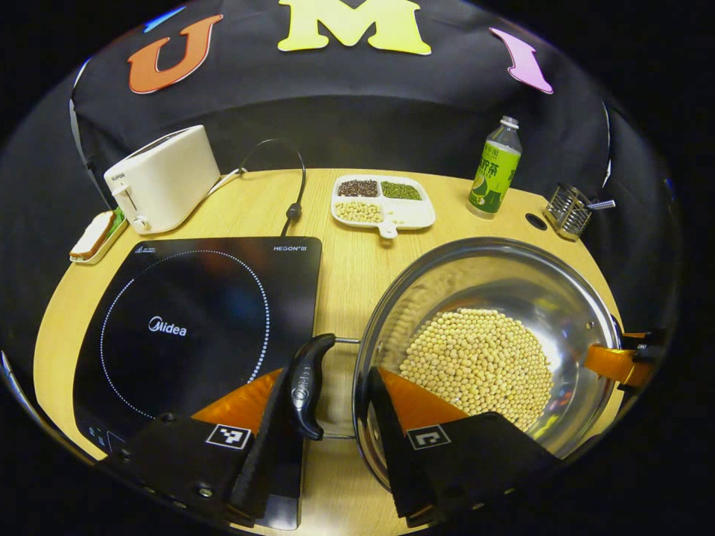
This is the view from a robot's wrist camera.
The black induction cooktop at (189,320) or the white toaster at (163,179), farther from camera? the white toaster
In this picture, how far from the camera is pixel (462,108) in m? 0.401 m
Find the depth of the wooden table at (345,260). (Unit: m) 0.276 m
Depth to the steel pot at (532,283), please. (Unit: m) 0.192 m
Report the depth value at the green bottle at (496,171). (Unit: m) 0.285 m
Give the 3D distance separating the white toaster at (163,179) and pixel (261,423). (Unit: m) 0.371 m
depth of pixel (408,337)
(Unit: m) 0.186 m
